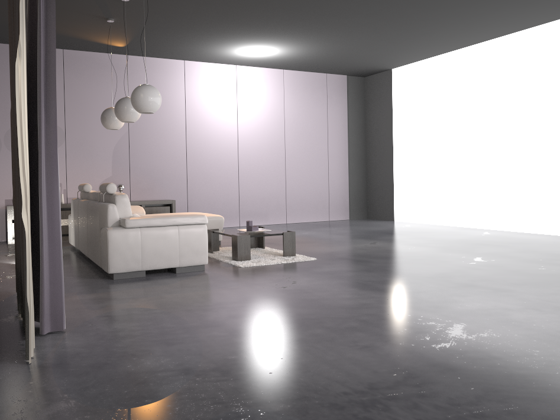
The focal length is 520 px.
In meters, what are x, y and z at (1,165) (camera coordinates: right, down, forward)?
(-4.22, -0.67, 7.84)

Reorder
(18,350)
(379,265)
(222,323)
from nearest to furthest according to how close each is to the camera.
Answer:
(18,350) → (222,323) → (379,265)

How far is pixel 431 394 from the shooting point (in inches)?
82.0

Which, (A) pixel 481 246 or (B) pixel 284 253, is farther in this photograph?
(A) pixel 481 246

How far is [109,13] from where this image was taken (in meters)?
6.49

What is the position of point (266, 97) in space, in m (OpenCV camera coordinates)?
(-0.25, -2.15, 9.93)

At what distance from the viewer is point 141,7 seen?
20.7ft

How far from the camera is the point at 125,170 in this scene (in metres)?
8.72

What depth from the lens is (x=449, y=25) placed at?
7.36m

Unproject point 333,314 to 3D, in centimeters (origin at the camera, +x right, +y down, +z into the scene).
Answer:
(34, 65, 332)

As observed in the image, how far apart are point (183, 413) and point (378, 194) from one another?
9249 mm

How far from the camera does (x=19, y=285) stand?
338cm

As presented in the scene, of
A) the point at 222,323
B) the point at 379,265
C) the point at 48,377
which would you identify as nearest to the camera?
the point at 48,377

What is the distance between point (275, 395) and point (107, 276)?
312 cm

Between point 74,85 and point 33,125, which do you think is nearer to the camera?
point 33,125

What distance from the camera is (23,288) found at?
9.25ft

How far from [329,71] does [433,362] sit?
861 centimetres

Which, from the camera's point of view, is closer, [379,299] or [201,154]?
[379,299]

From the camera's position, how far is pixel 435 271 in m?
4.76

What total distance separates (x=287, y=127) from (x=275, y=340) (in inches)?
303

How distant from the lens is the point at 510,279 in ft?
14.3

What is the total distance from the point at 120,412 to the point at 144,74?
7.68 meters

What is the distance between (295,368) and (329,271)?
8.30 feet
